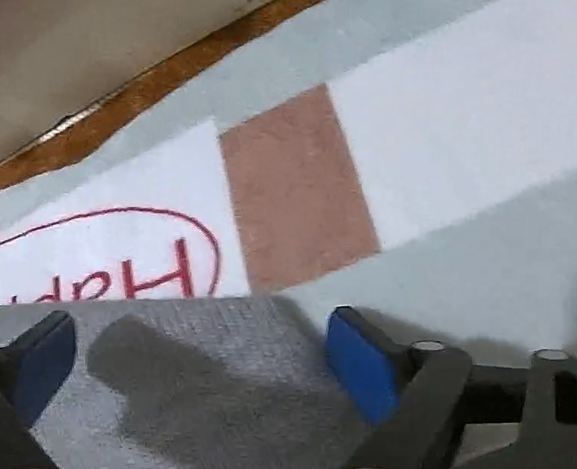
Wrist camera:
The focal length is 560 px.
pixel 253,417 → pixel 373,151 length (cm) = 9
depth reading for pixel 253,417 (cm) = 14
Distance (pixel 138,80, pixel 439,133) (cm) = 14
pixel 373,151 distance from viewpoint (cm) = 18
